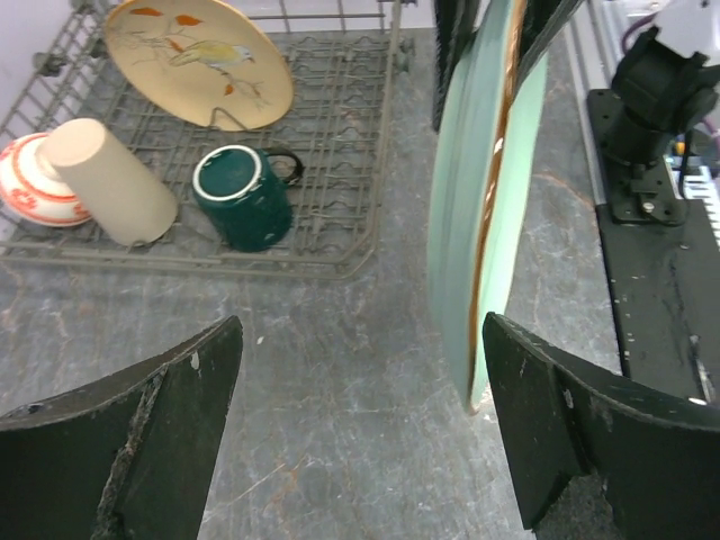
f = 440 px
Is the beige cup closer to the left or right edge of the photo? Left
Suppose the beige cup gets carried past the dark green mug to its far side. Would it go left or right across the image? Right
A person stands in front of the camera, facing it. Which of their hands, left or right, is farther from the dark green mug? Left
